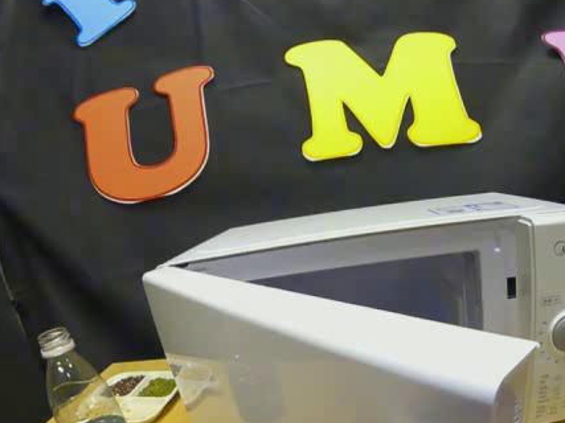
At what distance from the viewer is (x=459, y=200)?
1.682ft

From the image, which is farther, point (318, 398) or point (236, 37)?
point (236, 37)

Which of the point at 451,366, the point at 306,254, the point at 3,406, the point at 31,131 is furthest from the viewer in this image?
the point at 31,131

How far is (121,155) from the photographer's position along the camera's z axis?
83.2 cm

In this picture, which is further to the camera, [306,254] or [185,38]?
[185,38]

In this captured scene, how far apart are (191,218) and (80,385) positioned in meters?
0.542

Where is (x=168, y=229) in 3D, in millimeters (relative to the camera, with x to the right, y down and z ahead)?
(-225, 32, 821)

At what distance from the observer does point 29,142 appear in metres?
0.825

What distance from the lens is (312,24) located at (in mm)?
822

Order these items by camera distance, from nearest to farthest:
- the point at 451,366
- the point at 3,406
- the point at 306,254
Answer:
the point at 451,366
the point at 306,254
the point at 3,406

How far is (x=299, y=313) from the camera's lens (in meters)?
0.174

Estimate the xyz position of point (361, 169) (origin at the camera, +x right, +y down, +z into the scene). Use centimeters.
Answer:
(14.9, -9.5, 80.6)

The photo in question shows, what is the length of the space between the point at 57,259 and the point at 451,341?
0.883 m

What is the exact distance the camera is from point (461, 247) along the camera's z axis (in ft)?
1.120

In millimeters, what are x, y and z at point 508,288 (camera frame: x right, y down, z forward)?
(203, 70, 334)

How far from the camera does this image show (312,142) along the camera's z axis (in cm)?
81.7

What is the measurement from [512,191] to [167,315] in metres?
0.708

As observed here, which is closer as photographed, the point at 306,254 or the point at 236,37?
the point at 306,254

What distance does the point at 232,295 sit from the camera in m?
0.227

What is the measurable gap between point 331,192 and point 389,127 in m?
0.188

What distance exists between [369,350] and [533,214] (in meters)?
0.269

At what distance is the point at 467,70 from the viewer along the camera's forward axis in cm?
78.4

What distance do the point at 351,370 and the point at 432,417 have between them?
0.119 feet
